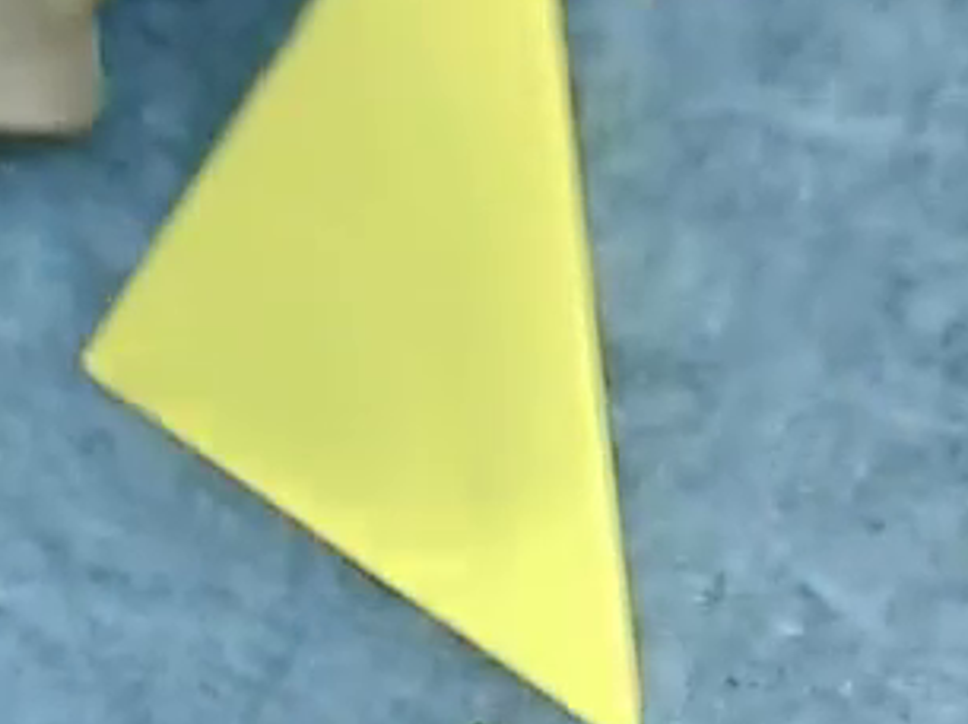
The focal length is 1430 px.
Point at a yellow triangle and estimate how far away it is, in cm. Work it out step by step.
Pixel: (414, 350)
Edges: (128, 287), (582, 234)
Size in the image = √((582 − 128)² + (287 − 234)²) = 457 px
Physical size ≈ 4.4 cm
Depth = focal length × physical size ÷ size in the image = 1430 × 4.4 ÷ 457 = 13.8 cm
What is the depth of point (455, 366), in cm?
13.8
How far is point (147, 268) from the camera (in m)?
0.14
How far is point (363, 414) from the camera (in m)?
0.14
